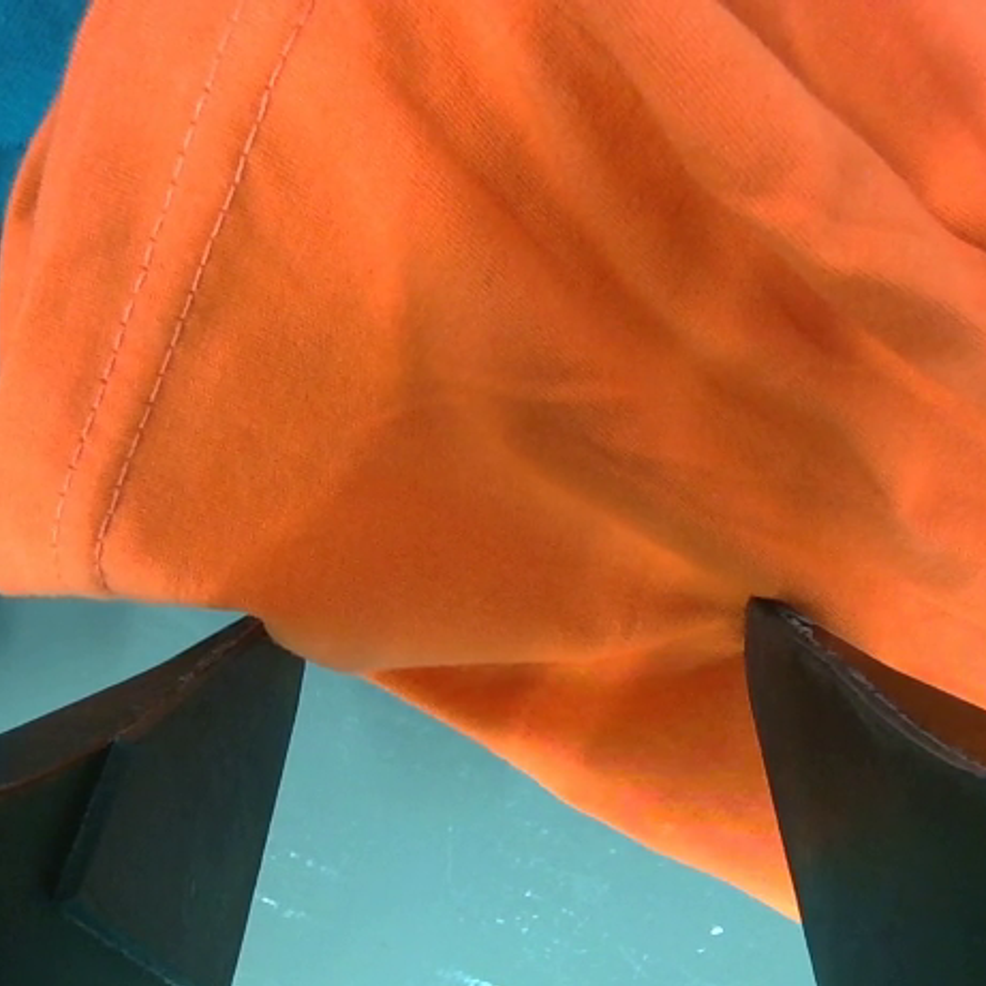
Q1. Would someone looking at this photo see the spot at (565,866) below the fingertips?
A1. yes

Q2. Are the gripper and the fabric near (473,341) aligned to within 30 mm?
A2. no

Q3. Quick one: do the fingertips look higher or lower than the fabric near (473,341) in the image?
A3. lower

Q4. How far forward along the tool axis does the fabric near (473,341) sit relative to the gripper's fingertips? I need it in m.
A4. 0.007 m

